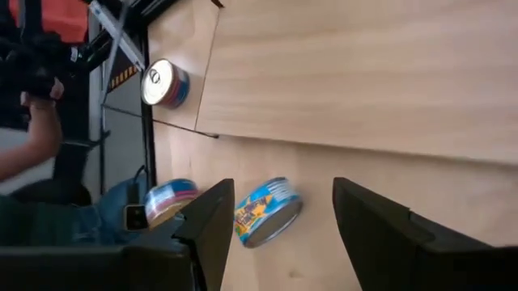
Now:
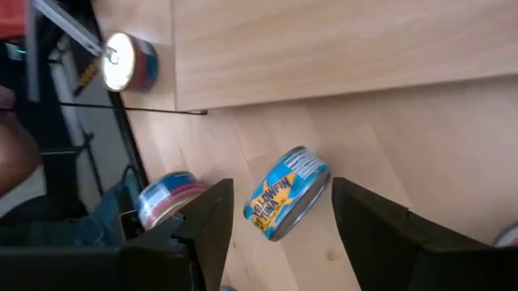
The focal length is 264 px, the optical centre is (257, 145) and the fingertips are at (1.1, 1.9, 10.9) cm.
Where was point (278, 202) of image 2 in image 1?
[255, 214]
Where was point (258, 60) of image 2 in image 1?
[266, 106]
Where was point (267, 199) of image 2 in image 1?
[247, 210]
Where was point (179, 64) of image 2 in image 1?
[205, 94]
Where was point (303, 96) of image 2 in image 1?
[297, 141]
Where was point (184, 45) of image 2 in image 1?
[214, 82]
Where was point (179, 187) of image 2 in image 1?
[182, 191]
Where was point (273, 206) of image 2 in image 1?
[250, 217]
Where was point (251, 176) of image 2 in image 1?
[242, 193]
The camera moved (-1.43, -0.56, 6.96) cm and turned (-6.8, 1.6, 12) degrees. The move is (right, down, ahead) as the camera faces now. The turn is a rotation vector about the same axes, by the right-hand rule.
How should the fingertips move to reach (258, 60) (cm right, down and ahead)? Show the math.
Same point in image 1: (266, 106)
Lens distortion: small, but the point shifts too little to triangulate reliably
Depth by eye ≈ 24.8 cm
Right of the camera = (x − centre x) × depth / focal length = (258 − 257) × 24.8 / 264 = 0.1 cm
Down from the camera = (y − centre y) × depth / focal length = (60 − 145) × 24.8 / 264 = -8.0 cm
Offset = (right, down, depth) − fingertips = (0.1, -8.0, 24.8) − (1.1, 1.9, 10.9) = (-1.0, -9.9, 13.9) cm
If I closed now, would that point be between the fingertips? no
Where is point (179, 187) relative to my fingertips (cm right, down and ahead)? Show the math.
Same point in image 1: (182, 191)
Lens distortion: small
Without the rotation = (182, 191) rotated by (6.8, -1.6, -12) degrees = (183, 175)
Shift in y = 175 − 187 = -12 px
Pixels from centre = 175 − 145 = 30 px
Depth = (focal length × move down − pixels from centre × move ahead) / shift = (264 × (-0.56) − 30 × 6.96) / (-12) = (-147.84 − 208.8) / (-12) = -356.64 / (-12) = 29.7 cm
Right of the camera ≈ -8.9 cm
Down from the camera ≈ 4.9 cm
Offset = (right, down, depth) − fingertips = (-8.9, 4.9, 29.7) − (1.1, 1.9, 10.9) = (-10.0, 3.0, 18.8) cm
If I closed now, would that point be between the fingertips? no
